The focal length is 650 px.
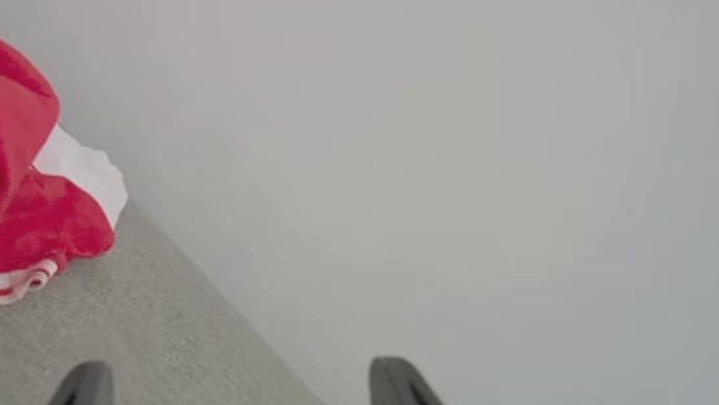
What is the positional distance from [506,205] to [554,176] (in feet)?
0.14

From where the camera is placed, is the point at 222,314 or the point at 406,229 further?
the point at 406,229

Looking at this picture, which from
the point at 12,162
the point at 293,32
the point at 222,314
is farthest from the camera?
the point at 293,32

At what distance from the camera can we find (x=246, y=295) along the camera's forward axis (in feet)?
1.98

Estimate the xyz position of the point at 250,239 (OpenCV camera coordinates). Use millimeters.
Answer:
(-98, 33, 579)

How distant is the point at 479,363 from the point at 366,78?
0.32 m

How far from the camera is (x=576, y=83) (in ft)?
1.81

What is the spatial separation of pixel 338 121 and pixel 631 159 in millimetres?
247

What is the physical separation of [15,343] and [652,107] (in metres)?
0.51

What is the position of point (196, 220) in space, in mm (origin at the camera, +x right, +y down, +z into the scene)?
(-145, 15, 565)

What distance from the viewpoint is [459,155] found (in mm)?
566

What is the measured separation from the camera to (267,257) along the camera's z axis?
0.59 metres

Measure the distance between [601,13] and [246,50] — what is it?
0.26m

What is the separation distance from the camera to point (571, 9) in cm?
52.4

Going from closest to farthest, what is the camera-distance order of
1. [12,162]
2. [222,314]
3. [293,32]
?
[12,162]
[222,314]
[293,32]

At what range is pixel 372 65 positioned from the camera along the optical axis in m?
0.52

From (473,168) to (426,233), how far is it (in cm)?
6.9

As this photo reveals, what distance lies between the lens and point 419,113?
1.789 feet

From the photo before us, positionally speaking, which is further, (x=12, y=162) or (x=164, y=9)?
(x=164, y=9)

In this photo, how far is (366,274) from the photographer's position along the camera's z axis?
0.61 meters

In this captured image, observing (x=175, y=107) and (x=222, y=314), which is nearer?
(x=222, y=314)

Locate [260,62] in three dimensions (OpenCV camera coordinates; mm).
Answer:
(-78, -108, 514)

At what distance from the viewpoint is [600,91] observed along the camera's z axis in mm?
557
